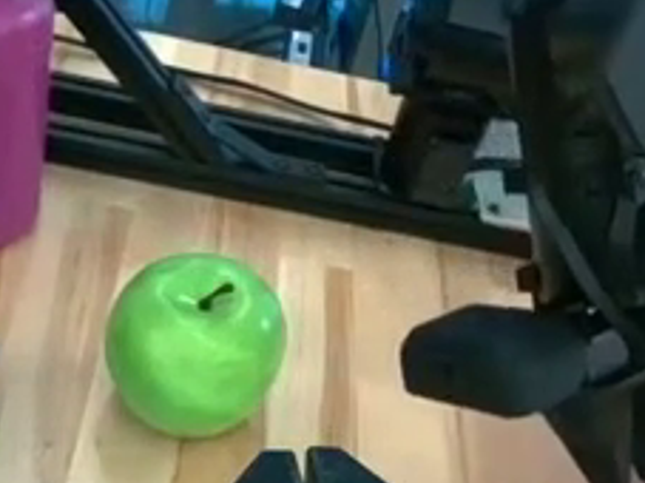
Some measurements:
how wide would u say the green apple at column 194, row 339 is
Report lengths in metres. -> The green apple at column 194, row 339: about 0.078 m.
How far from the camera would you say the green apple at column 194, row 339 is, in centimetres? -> Around 38.8 cm.
